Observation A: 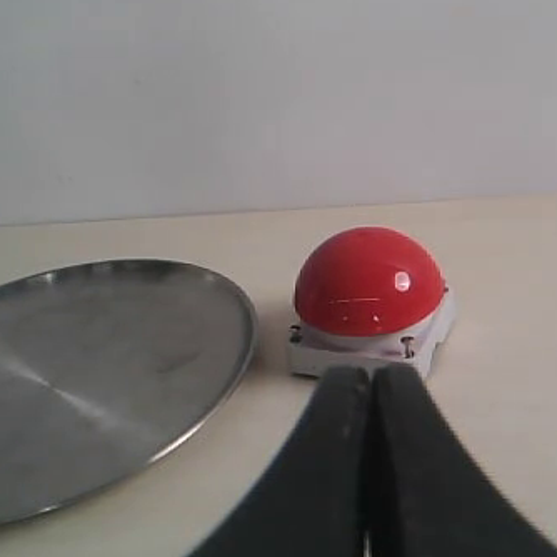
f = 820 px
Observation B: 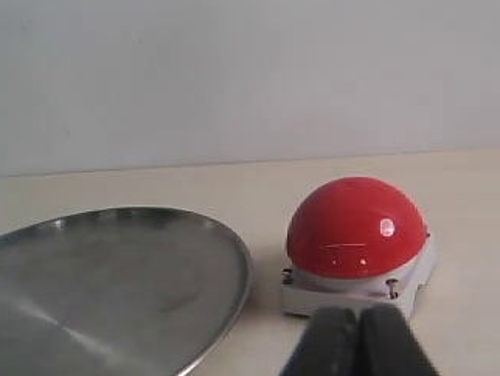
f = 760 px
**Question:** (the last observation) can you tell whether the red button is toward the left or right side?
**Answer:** Right.

